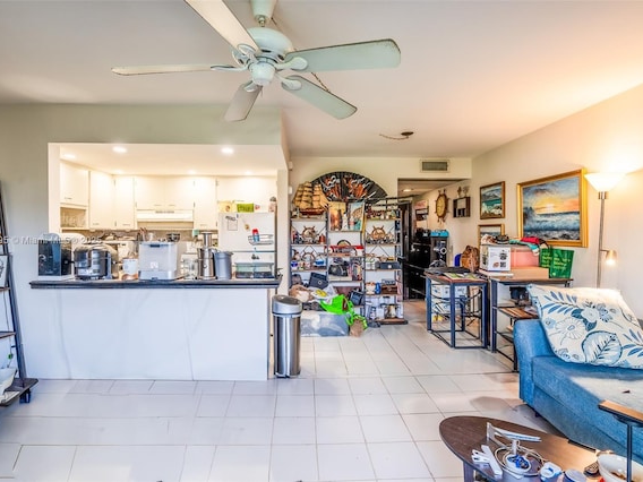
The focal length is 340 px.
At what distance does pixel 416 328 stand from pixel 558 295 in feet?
7.77

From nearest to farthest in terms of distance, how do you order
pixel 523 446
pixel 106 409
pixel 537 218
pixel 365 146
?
pixel 523 446
pixel 106 409
pixel 537 218
pixel 365 146

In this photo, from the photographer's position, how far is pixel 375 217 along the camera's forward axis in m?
5.18

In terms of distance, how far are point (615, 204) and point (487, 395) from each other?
204cm

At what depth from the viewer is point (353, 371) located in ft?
10.7

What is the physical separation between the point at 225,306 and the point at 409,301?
4.50m

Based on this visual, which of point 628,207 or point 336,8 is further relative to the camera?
point 628,207

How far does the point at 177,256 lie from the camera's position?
3102 mm

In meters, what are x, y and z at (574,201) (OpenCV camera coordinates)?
(2.55, -0.39, 3.46)

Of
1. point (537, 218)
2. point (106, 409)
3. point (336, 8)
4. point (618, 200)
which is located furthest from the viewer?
point (537, 218)

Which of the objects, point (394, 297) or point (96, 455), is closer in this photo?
point (96, 455)

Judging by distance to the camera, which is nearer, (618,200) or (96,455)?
(96,455)

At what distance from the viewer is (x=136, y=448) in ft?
6.89

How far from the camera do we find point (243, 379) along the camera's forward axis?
10.1ft

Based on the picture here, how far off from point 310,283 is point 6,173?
353 cm

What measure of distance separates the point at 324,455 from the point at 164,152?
308 cm

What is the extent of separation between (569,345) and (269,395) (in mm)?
2248

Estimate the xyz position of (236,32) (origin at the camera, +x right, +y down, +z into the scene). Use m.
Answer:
(-0.35, -0.86, 1.39)

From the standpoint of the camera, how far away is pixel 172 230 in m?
5.20

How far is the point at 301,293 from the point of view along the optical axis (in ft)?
14.7

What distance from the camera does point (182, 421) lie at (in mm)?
2395

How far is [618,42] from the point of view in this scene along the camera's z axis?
213 cm

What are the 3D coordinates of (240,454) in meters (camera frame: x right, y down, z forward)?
(-0.49, 1.29, 2.06)
